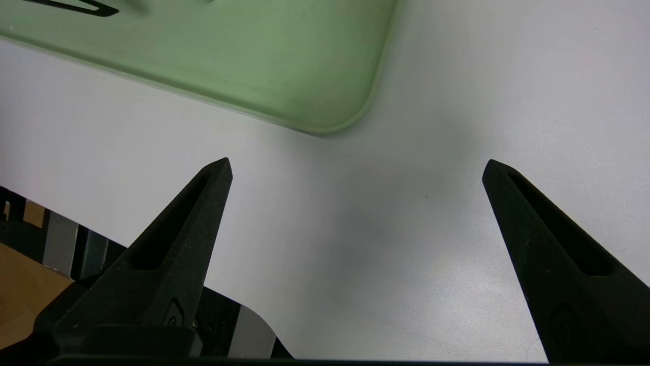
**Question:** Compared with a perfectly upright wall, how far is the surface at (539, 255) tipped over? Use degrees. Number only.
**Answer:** 13

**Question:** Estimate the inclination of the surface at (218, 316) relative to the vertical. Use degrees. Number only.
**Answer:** 76

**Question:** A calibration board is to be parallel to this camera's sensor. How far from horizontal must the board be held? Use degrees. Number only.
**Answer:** 19

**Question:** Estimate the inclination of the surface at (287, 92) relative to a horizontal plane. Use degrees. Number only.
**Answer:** 0

